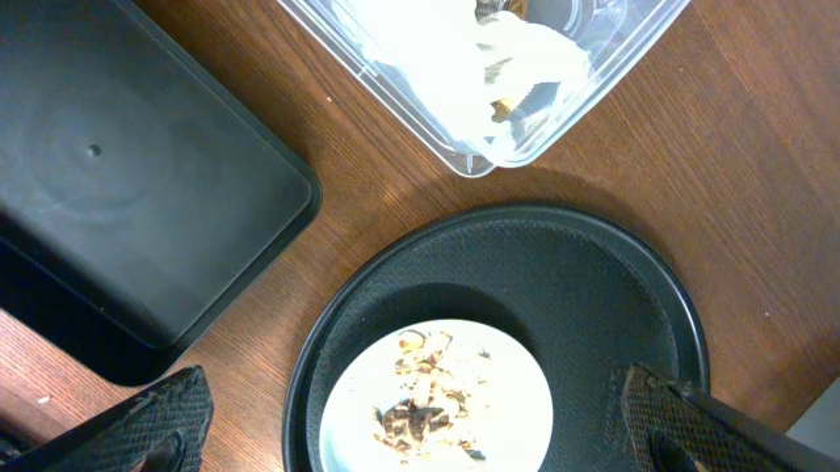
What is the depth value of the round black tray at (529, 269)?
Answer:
The round black tray at (529, 269) appears at a camera distance of 34.6 cm.
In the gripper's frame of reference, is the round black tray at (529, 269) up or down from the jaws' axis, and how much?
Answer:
In the end effector's frame, the vertical correction needed to align with the round black tray at (529, 269) is 10.4 cm down.
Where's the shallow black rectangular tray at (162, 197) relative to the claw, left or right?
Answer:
The lateral correction needed for the shallow black rectangular tray at (162, 197) is to the left.
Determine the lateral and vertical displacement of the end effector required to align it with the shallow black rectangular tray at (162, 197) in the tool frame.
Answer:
The in-plane displacement from the gripper axis to the shallow black rectangular tray at (162, 197) amounts to 17.8 cm to the left and 3.1 cm down.
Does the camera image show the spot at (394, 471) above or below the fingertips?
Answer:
In the camera image, the spot at (394, 471) is below the fingertips.
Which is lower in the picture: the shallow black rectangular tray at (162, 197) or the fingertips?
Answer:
In the picture, the fingertips appear lower than the shallow black rectangular tray at (162, 197).
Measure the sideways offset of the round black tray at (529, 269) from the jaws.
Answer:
Taken left-right from the claw, the round black tray at (529, 269) is located 8.7 cm to the right.
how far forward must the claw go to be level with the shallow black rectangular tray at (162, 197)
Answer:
The gripper's remaining advance to be level with the shallow black rectangular tray at (162, 197) is 20.2 cm.
